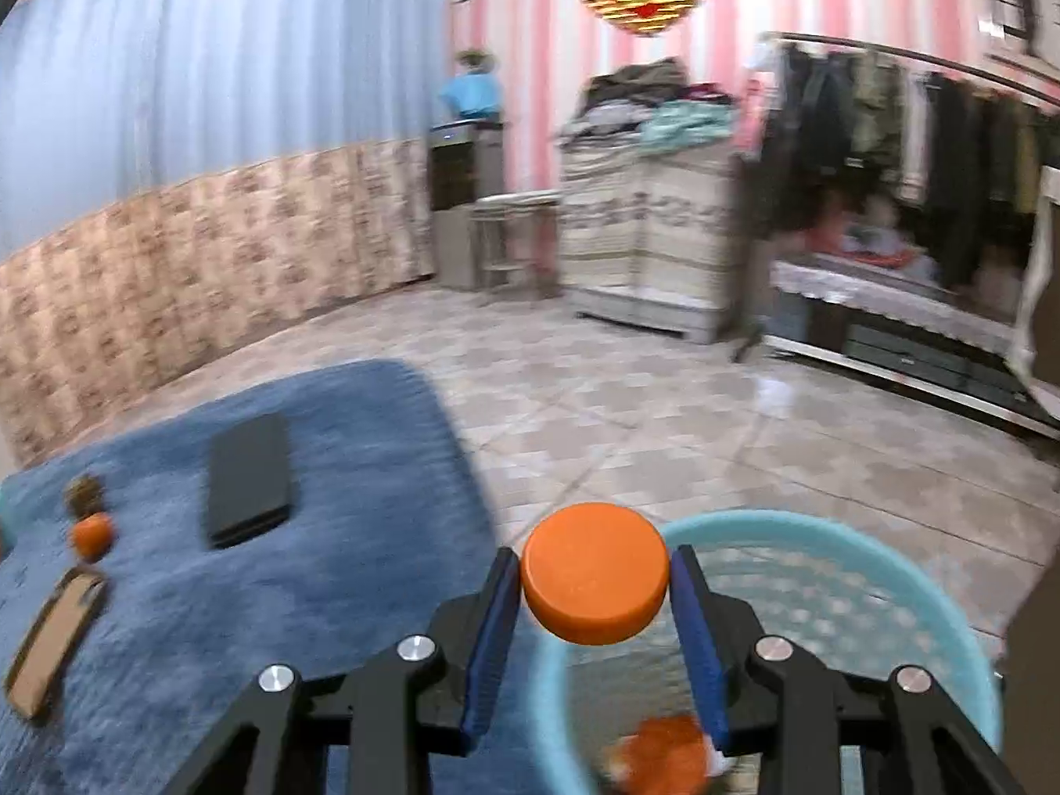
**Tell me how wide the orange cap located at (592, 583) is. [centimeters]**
approx. 3.5 cm

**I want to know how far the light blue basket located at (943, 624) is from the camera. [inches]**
approx. 8.5 in

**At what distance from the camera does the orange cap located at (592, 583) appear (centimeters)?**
approx. 10.7 cm

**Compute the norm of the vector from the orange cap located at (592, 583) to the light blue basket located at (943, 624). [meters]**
approx. 0.249 m

